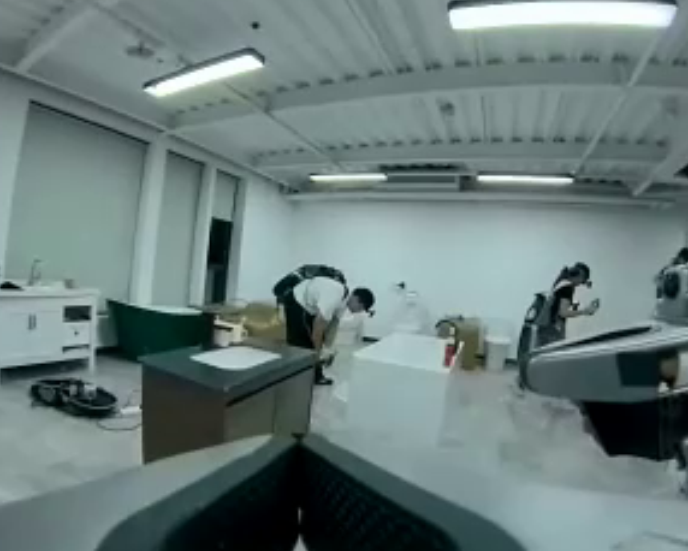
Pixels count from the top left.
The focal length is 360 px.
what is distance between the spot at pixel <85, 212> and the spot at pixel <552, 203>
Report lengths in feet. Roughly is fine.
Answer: 21 ft
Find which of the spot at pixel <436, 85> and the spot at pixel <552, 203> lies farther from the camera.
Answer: The spot at pixel <552, 203>
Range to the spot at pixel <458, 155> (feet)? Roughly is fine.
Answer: 14 ft
